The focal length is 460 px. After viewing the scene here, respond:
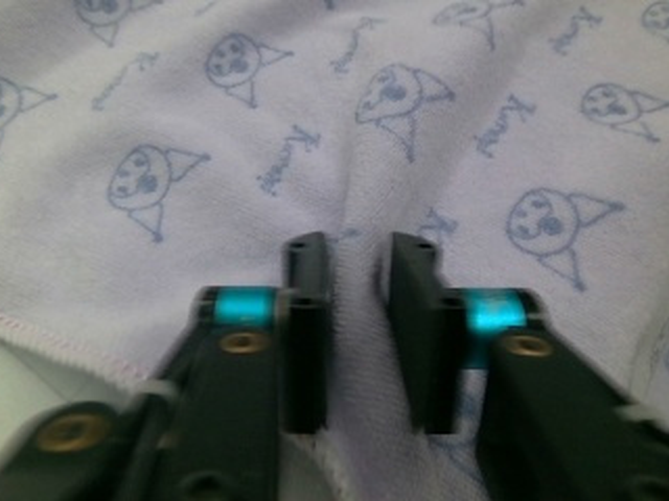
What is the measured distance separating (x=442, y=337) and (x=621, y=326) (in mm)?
55

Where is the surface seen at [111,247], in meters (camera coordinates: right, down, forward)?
(-0.052, -0.001, 0.103)

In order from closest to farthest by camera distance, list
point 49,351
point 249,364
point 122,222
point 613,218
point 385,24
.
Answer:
1. point 249,364
2. point 49,351
3. point 122,222
4. point 613,218
5. point 385,24

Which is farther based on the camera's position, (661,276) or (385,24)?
(385,24)

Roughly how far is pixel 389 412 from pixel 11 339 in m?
0.08

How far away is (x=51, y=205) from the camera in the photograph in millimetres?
106

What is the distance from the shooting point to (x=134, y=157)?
0.12 m

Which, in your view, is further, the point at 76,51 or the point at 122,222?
the point at 76,51

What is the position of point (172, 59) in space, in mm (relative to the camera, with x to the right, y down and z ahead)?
(-52, -61, 143)

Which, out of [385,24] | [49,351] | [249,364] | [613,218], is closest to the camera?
[249,364]

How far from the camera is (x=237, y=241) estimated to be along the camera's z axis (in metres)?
0.11

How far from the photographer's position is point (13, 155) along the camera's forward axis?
11.4cm

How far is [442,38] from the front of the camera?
0.17 metres

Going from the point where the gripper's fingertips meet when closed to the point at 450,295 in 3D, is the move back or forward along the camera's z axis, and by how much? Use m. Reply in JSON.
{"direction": "back", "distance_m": 0.034}

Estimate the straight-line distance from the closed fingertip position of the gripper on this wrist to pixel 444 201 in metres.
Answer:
0.04

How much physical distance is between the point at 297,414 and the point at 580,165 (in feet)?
0.38

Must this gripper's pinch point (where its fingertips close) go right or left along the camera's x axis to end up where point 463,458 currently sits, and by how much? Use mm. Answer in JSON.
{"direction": "right", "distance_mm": 20}

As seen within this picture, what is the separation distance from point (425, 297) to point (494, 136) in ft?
0.29

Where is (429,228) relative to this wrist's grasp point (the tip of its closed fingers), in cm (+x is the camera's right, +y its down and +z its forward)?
(2.0, -1.3, 0.5)

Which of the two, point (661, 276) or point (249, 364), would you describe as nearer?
point (249, 364)

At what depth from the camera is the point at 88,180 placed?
113 millimetres

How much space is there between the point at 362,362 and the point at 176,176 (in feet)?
0.22

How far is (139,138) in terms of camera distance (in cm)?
12.1

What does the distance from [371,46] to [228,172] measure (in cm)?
8.0

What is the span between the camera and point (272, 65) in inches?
6.04

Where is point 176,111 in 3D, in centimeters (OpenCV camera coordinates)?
(-4.6, -4.1, 13.1)

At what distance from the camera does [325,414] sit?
83mm
